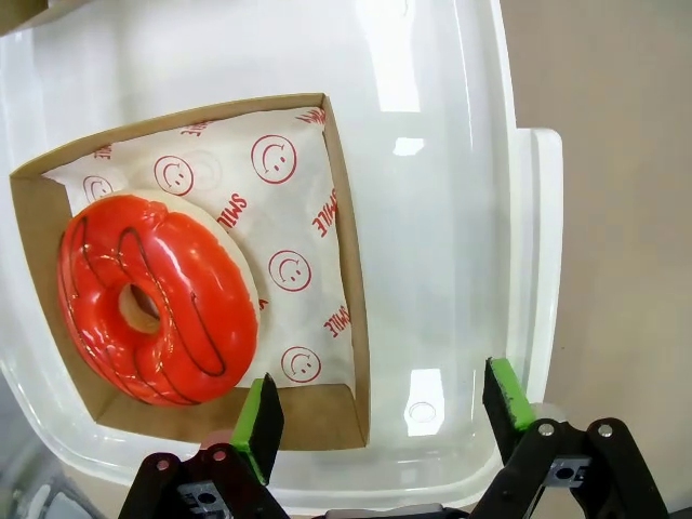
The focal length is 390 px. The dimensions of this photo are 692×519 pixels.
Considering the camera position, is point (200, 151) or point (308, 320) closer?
point (200, 151)

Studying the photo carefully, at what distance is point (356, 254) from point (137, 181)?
9.1cm

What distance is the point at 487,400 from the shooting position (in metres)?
0.134

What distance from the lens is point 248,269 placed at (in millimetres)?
139

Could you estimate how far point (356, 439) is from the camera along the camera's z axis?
148 millimetres

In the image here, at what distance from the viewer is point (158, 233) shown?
120mm

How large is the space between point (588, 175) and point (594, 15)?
0.070 m

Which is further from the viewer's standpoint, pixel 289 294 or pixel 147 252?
pixel 289 294

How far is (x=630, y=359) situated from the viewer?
6.53 inches

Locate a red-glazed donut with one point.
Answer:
[157,297]

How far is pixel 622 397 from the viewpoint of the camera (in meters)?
0.175

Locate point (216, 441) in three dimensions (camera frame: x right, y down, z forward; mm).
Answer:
(-37, 51, 102)

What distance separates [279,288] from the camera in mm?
150

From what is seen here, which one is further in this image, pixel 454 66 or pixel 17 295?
pixel 17 295

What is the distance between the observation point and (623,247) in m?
0.146

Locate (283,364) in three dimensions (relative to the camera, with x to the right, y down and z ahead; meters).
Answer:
(-0.026, 0.043, 0.164)

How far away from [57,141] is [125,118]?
0.041 meters

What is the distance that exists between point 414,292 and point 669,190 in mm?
134

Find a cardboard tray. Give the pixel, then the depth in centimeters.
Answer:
[347, 282], 14.6 centimeters
